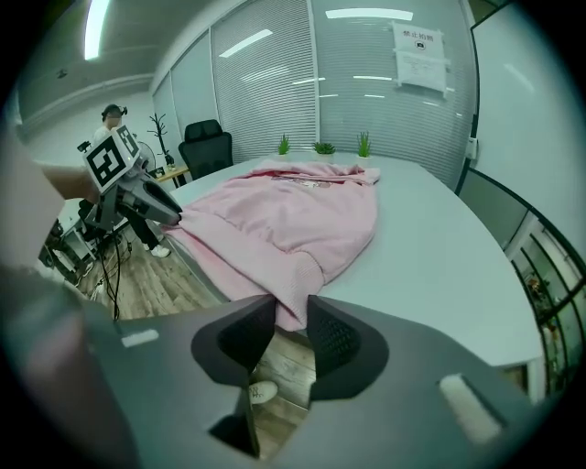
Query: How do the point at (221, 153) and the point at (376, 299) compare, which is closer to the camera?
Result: the point at (376, 299)
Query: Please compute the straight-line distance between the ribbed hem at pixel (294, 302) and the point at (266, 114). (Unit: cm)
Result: about 136.2 cm
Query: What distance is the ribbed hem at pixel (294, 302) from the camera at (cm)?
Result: about 10.6 cm
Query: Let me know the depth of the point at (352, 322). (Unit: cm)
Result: about 6.4 cm
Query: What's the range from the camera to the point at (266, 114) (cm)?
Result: about 96.7 cm
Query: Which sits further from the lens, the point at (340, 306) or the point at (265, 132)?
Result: the point at (265, 132)
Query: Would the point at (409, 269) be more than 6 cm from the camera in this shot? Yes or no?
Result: yes
